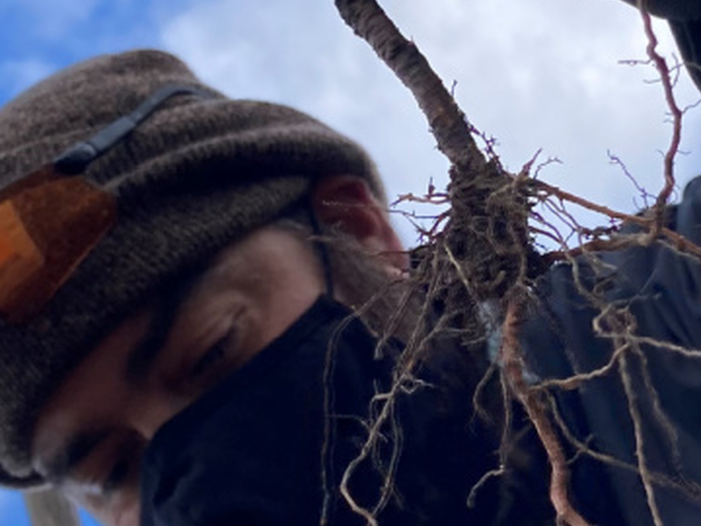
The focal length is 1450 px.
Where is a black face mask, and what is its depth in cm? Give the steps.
Pixel: (291, 503)
Edges: (143, 495), (489, 495)
Apparent span = 489 - 143 = 346 px
Actual span ~ 13.6 cm
Distance from the camera = focal length * actual span / apparent span = 1450 * 13.6 / 346 = 57.0 cm
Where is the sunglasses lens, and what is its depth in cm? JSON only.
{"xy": [26, 246], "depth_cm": 61.2}
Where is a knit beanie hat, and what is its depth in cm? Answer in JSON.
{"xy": [148, 238], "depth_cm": 61.7}
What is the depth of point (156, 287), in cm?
61.3
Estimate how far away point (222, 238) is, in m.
0.625
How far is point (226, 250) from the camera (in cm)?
63.0
